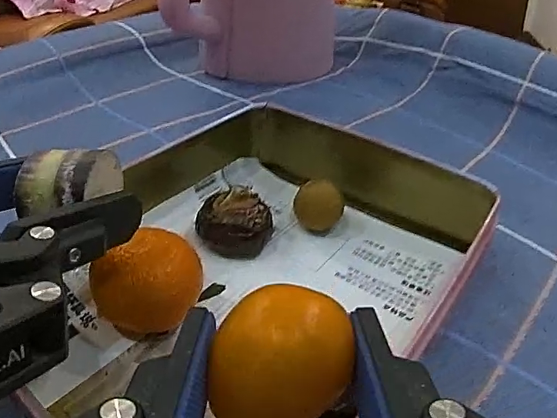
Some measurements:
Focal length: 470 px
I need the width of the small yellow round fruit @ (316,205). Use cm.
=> Close to 2.5 cm.
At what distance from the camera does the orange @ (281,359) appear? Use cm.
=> Around 9.7 cm.
